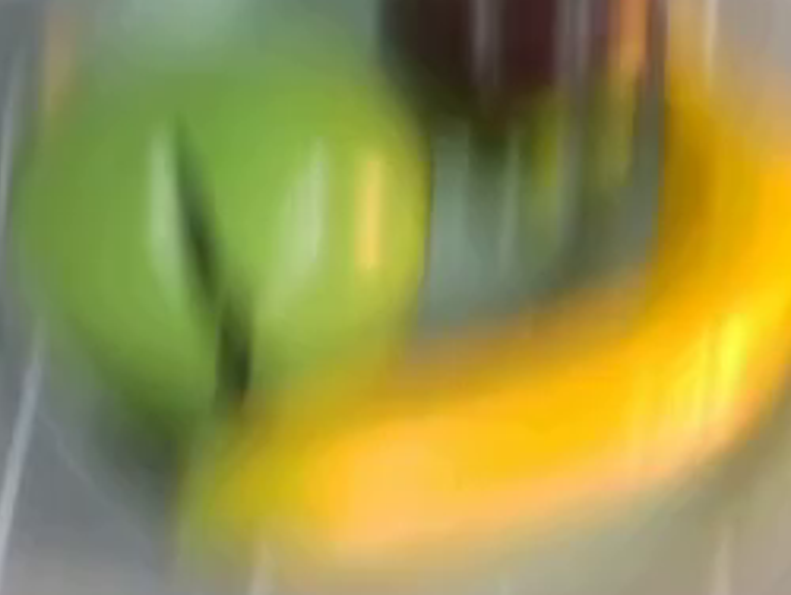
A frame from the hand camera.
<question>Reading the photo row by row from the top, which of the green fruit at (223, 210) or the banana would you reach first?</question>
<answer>the green fruit</answer>
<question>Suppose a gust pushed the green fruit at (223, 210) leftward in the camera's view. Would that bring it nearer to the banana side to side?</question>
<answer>no</answer>
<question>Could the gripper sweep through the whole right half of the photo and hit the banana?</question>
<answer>yes</answer>
